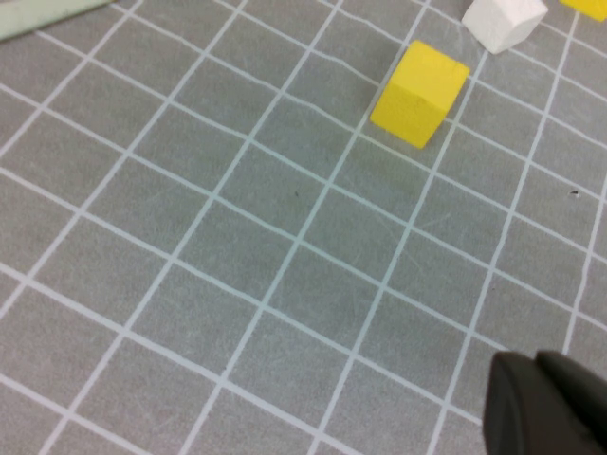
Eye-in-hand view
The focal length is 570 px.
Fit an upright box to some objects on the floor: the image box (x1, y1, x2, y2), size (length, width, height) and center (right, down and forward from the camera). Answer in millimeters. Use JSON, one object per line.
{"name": "yellow block", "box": [371, 41, 469, 148], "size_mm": [37, 35, 36], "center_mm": [63, -73, 327]}

